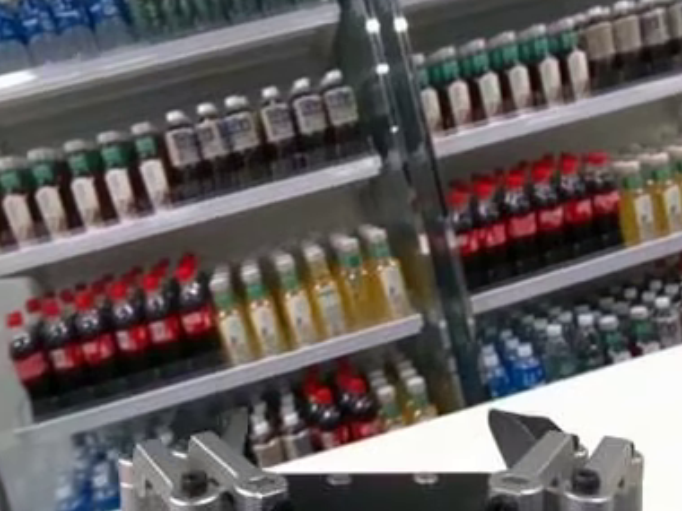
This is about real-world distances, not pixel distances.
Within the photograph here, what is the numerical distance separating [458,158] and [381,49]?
493 millimetres

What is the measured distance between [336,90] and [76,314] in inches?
29.06

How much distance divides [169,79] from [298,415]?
844 mm

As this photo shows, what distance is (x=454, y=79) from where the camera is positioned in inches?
53.13

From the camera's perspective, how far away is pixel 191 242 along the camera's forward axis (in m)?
1.540

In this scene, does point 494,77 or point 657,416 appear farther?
point 494,77

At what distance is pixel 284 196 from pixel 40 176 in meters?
0.517

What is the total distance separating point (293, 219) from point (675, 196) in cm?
93.4

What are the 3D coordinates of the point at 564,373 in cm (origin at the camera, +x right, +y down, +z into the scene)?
(52.4, 27.9, 138.6)

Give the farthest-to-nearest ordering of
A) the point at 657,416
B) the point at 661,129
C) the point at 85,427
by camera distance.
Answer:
1. the point at 661,129
2. the point at 85,427
3. the point at 657,416

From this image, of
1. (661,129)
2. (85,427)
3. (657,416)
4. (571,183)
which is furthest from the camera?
(661,129)

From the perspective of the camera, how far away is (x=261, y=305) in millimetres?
1289

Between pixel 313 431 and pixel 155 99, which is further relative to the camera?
pixel 155 99

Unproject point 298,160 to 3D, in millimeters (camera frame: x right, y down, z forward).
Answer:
(-95, -210, 1325)

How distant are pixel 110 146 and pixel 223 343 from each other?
0.485 meters

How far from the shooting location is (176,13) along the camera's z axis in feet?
4.284

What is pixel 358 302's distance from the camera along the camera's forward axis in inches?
52.29

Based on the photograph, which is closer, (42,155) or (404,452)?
(404,452)

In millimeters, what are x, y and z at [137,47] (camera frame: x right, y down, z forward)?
(-439, -446, 1277)

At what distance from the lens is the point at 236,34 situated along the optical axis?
1.289m

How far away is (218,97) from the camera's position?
152.7 cm

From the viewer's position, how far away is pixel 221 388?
4.136ft

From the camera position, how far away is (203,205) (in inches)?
48.90
